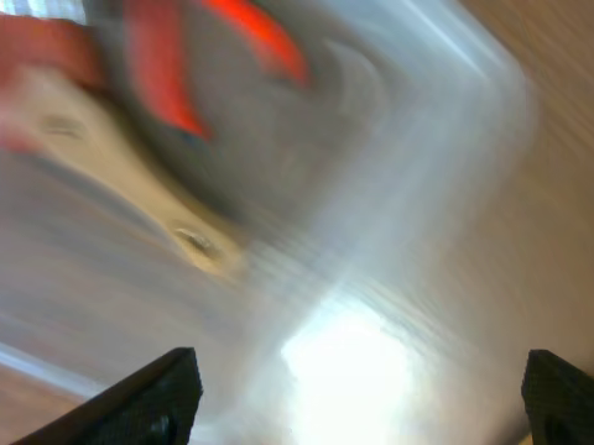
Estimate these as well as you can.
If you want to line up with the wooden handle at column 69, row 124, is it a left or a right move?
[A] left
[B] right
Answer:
[A] left
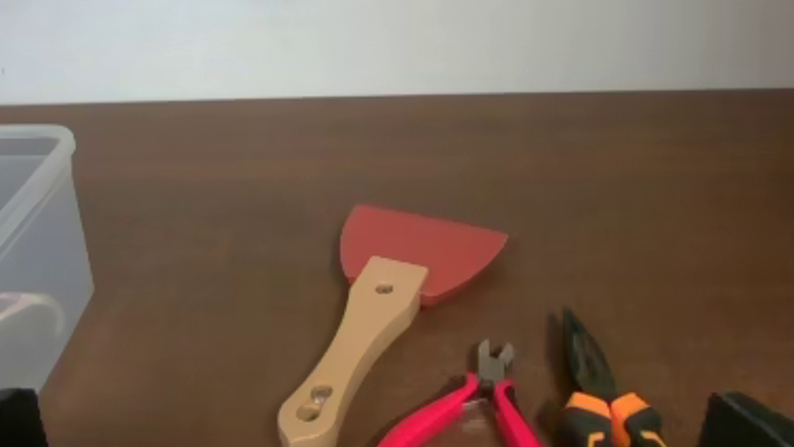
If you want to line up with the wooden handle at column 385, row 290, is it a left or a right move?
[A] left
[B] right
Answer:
[B] right
